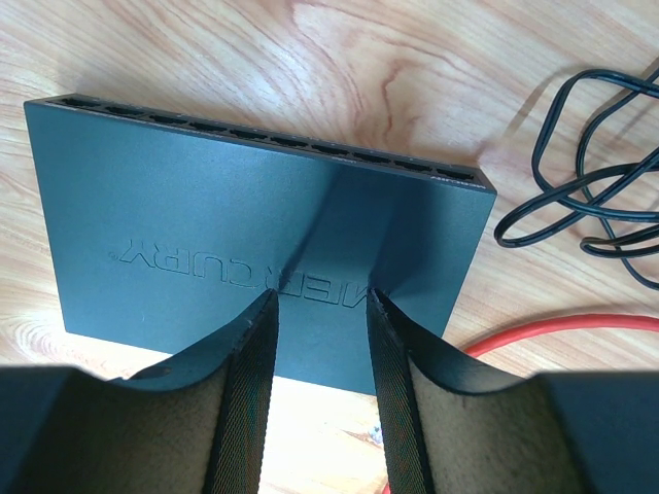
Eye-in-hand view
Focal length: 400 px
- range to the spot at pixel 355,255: 6 in
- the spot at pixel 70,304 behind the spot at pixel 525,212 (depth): 2 in
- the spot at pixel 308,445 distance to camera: 9 in
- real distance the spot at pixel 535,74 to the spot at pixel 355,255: 3 in
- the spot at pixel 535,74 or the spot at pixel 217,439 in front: The spot at pixel 217,439
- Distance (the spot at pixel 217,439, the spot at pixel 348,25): 5 in
